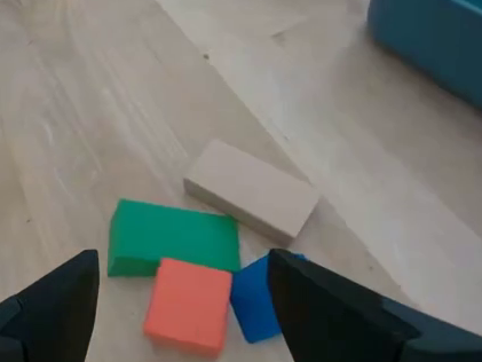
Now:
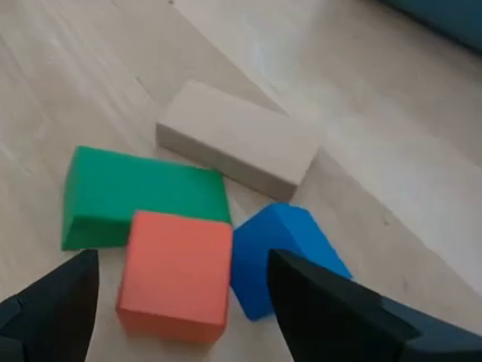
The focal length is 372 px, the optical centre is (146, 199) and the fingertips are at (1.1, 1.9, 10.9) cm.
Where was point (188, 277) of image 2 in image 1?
[196, 312]
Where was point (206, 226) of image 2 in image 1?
[212, 272]
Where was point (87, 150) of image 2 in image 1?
[127, 203]
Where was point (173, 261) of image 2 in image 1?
[186, 299]
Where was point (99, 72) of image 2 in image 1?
[142, 124]
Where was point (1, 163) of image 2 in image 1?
[64, 202]
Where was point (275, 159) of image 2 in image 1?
[278, 213]
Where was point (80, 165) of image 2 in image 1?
[122, 215]
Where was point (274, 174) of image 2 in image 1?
[275, 227]
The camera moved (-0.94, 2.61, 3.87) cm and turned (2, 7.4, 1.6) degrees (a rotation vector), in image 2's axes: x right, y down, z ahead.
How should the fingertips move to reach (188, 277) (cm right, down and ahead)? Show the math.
Match in image 1: (196, 312)
Lens distortion: small
Corrected for the turn = (196, 312) rotated by (-2, -7.4, -1.6) degrees = (151, 324)
Disparity in y = 324 - 277 = 47 px
Pixels from centre = 324 - 199 = 125 px
Depth = (focal length * move down - pixels from centre * move ahead) / disparity = (372 * 2.61 - 125 * 3.87) / 47 = (970.92 - 483.75) / 47 = 487.17 / 47 = 10.4 cm
Right of the camera = (x - centre x) * depth / focal length = (188 - 146) * 10.4 / 372 = 1.2 cm
Down from the camera = (y - centre y) * depth / focal length = (277 - 199) * 10.4 / 372 = 2.2 cm
Offset = (right, down, depth) - fingertips = (1.2, 2.2, 10.4) - (1.1, 1.9, 10.9) = (0.1, 0.3, -0.5) cm
Would the fingertips close on that exact spot? yes
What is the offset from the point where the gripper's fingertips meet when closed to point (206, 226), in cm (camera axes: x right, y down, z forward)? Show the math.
Match in image 1: (212, 272)
Lens distortion: small
Corrected for the turn = (212, 272) rotated by (-2, -7.4, -1.6) degrees = (166, 283)
Disparity in y = 283 - 226 = 57 px
Pixels from centre = 283 - 199 = 84 px
Depth = (focal length * move down - pixels from centre * move ahead) / disparity = (372 * 2.61 - 84 * 3.87) / 57 = (970.92 - 325.08) / 57 = 645.84 / 57 = 11.3 cm
Right of the camera = (x - centre x) * depth / focal length = (206 - 146) * 11.3 / 372 = 1.8 cm
Down from the camera = (y - centre y) * depth / focal length = (226 - 199) * 11.3 / 372 = 0.8 cm
Offset = (right, down, depth) - fingertips = (1.8, 0.8, 11.3) - (1.1, 1.9, 10.9) = (0.7, -1.1, 0.4) cm
Would the fingertips close on that exact spot? maybe
